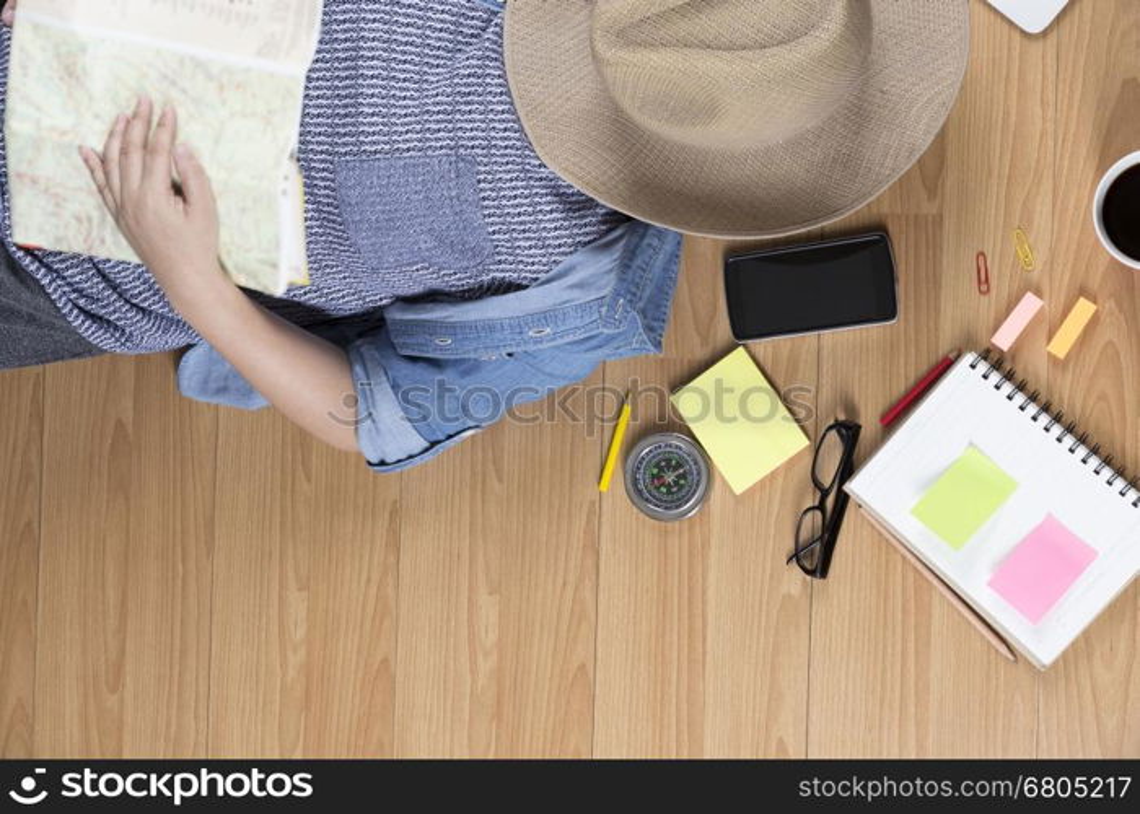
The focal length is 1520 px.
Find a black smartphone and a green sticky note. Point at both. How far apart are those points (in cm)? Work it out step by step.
Black smartphone: at (811, 288), depth ≈ 127.1 cm
Green sticky note: at (964, 497), depth ≈ 124.8 cm
Difference across the image ≈ 21.1 cm
Depth difference = 127.1 - 124.8 = 2.3 cm
Straight-line distance = √(difference across the image² + depth difference²) = √(21.1² + 2.3²) = 21.2 cm
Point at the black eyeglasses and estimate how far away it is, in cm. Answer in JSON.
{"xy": [828, 502], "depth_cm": 129.4}
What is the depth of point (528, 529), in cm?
134.3
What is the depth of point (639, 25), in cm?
96.1
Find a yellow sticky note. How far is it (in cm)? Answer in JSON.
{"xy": [740, 420], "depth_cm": 129.9}
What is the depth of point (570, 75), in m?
1.016
